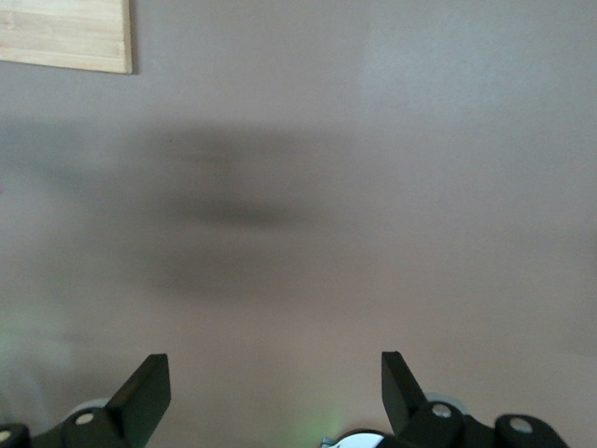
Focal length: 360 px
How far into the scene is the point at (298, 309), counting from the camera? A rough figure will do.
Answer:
It's about 60cm away.
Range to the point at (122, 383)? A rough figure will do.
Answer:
I'd say 72cm.
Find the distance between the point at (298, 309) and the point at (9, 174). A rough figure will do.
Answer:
About 53cm, straight-line.
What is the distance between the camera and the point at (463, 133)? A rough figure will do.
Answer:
It's about 48cm away.
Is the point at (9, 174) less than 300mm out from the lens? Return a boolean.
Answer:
false
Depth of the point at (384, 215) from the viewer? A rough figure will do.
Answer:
I'd say 53cm.
